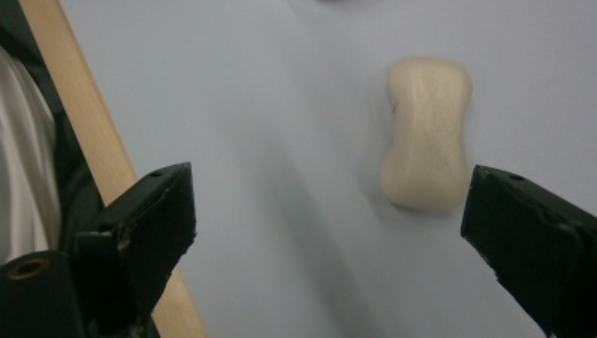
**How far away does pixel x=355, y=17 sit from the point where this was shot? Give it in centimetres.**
Roughly 22.9 centimetres from the viewpoint.

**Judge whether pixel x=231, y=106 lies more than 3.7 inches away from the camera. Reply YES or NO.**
YES.

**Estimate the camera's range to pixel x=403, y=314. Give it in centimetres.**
Close to 19.1 centimetres.

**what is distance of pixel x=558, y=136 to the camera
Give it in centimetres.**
Pixel x=558, y=136 sits about 21.4 centimetres away.

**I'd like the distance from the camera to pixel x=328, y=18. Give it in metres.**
Close to 0.229 metres.

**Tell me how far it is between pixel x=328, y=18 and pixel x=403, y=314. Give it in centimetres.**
My estimate is 20.0 centimetres.

